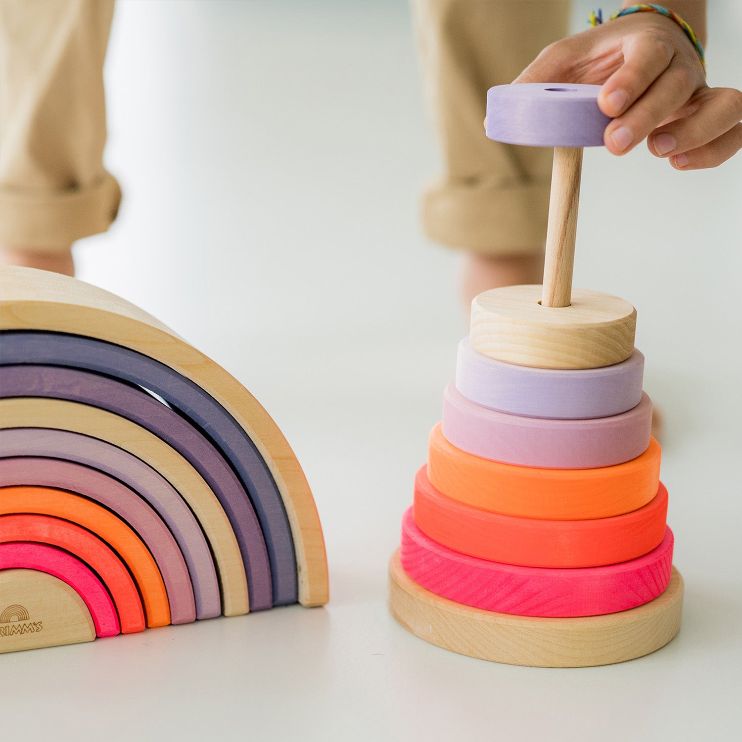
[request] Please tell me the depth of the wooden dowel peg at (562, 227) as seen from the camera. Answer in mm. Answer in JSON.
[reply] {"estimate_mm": 700}
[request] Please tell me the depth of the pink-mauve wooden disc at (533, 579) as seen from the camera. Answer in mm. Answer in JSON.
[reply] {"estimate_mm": 694}
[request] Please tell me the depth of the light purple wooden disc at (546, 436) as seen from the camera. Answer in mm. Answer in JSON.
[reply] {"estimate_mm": 692}
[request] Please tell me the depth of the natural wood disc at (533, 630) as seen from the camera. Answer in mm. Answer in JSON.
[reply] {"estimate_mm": 697}
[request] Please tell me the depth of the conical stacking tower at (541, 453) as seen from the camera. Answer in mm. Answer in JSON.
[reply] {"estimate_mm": 695}
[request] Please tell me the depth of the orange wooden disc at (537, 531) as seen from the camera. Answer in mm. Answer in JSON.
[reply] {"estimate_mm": 694}
